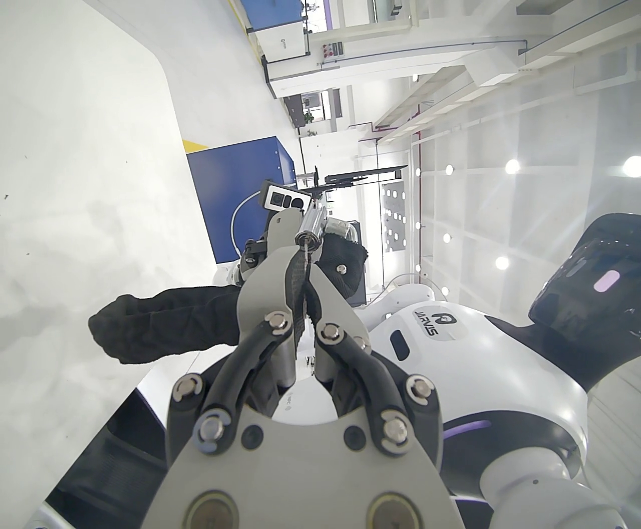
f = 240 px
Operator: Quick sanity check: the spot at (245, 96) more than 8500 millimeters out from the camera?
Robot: Nope.
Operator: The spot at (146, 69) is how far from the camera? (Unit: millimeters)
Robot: 475 millimeters.
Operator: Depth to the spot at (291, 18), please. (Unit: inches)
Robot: 144.2 inches.
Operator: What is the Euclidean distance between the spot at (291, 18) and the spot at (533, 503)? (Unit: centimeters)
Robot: 555.6 centimeters.
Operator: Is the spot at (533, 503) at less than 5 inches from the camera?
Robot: Nope.
